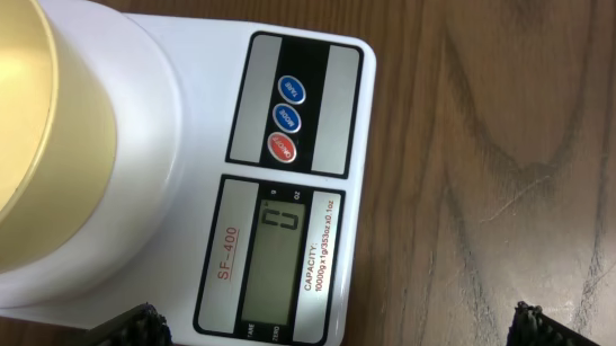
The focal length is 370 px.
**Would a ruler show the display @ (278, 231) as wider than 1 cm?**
Yep

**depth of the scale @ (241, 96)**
Roughly 17.2 cm

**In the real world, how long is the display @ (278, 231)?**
Roughly 5.2 cm

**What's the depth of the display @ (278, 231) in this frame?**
Roughly 16.1 cm

